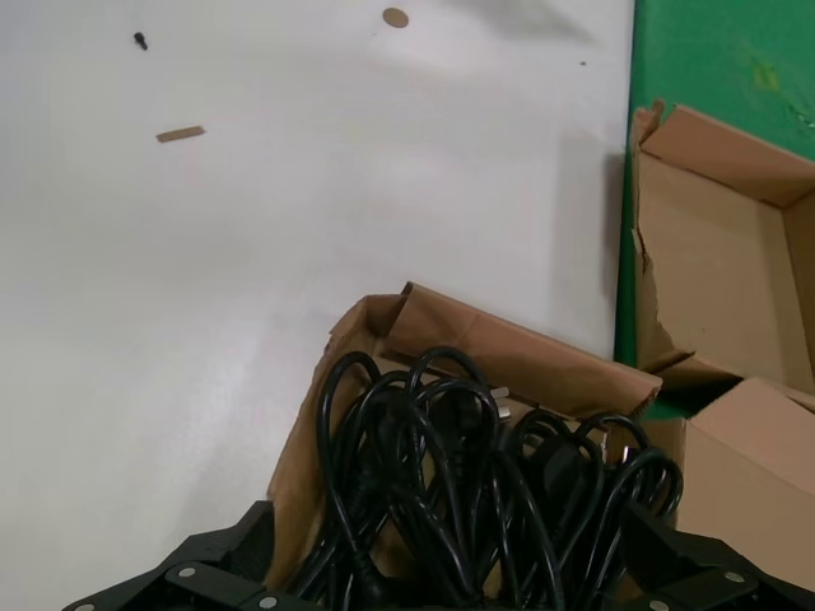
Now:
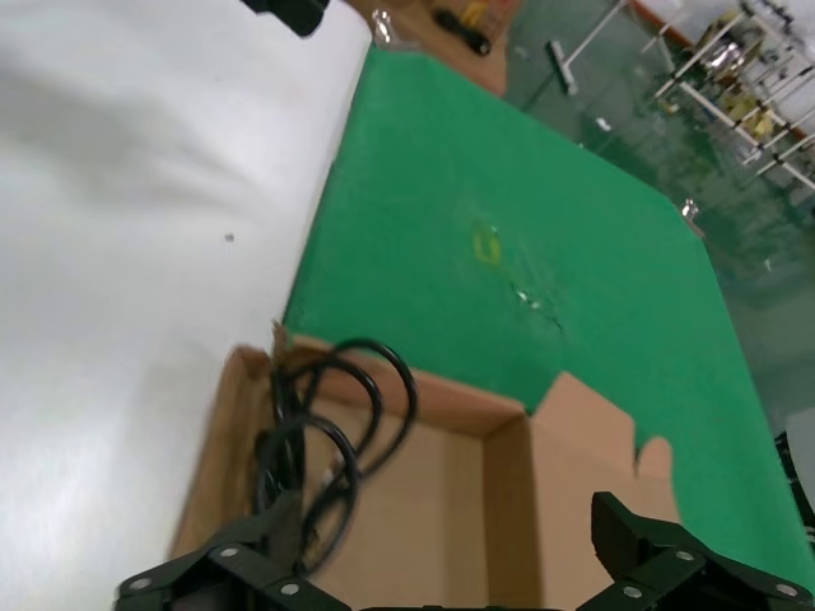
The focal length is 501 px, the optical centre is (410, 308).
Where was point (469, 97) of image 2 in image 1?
out of view
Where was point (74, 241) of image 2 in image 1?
[501, 58]
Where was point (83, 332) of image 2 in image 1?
[522, 111]
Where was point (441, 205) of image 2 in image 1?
[724, 44]
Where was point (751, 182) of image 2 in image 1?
out of view
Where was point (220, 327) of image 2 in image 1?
[594, 117]
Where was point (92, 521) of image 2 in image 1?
[557, 211]
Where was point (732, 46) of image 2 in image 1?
out of view
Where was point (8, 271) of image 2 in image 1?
[476, 73]
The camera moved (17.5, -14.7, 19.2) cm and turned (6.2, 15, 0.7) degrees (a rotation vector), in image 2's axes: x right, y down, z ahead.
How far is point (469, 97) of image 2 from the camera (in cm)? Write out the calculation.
In image 1: out of view, so can't triangulate
Depth ≈ 66.3 cm
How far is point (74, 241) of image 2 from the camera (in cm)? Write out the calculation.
In image 1: (501, 58)
Lens distortion: small
With the camera's turn undone = (501, 58) rotated by (-6.2, -15, -0.7) degrees = (365, 125)
Parallax in x = 365 − 74 = 291 px
Pixels from centre = 365 − 410 = -45 px
Depth = (focal length × move right − pixels from centre × move ahead) ÷ parallax = (501 × 17.5 − (-45) × 19.2) ÷ 291 = (8767.5 − (-864)) ÷ 291 = 9631.5 ÷ 291 = 33.1 cm
